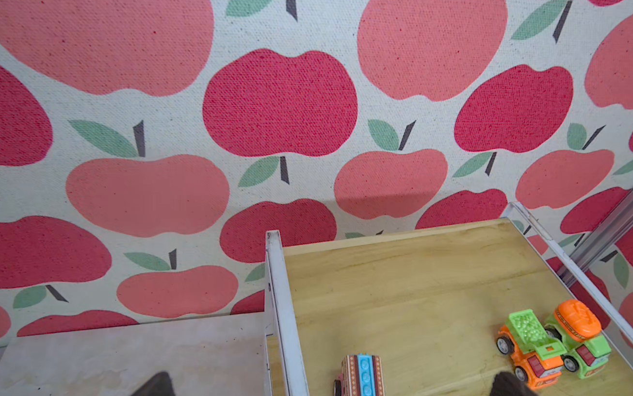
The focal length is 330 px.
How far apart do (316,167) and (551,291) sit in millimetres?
307

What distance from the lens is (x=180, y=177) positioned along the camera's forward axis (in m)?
0.431

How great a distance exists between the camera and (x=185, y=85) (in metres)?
0.360

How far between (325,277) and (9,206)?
0.392m

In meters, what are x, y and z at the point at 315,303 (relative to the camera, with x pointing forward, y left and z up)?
(0.283, 0.000, -0.085)

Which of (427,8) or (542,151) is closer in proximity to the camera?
(427,8)

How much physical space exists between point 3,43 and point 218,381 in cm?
48.8

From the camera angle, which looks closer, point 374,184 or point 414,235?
point 414,235

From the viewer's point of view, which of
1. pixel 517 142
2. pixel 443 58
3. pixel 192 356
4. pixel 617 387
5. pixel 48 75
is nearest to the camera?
pixel 617 387

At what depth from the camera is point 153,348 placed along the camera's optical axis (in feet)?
1.872

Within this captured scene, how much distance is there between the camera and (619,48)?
1.390ft

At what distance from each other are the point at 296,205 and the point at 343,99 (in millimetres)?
171

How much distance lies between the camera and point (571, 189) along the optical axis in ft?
1.961

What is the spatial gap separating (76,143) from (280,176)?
0.232 m

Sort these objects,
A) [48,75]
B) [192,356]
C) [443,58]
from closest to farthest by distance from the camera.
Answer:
[48,75] → [443,58] → [192,356]

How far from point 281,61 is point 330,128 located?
102 mm

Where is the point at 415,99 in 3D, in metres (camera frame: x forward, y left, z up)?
(0.424, -0.132, 0.122)

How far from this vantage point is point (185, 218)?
474mm

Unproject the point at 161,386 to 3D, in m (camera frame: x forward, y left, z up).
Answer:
(0.090, 0.041, -0.047)

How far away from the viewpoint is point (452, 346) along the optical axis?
0.871ft

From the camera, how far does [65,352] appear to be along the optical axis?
0.554m

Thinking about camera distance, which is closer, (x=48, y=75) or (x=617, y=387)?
(x=617, y=387)

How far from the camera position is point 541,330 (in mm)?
252
